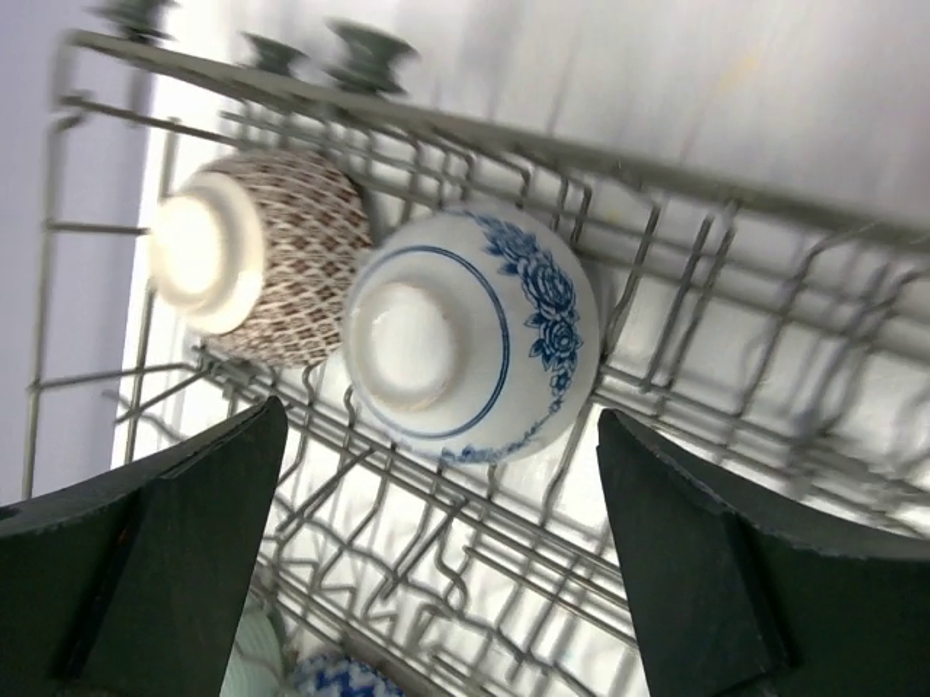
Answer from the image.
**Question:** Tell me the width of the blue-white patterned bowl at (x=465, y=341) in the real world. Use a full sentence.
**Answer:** The real-world width of the blue-white patterned bowl at (x=465, y=341) is close to 4.1 inches.

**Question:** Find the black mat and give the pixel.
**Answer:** I can't spot any black mat.

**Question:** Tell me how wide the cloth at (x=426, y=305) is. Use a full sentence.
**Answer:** I can't tell, because I don't see any cloth.

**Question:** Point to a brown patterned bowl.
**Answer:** (x=262, y=254)

